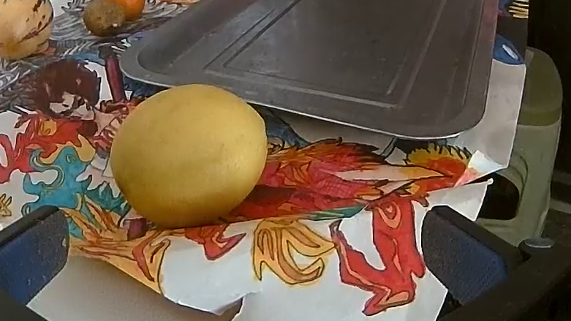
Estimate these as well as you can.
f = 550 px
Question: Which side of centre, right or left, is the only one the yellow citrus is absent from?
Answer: Right.

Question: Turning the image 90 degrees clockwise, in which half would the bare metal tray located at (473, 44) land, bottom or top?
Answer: Bottom.

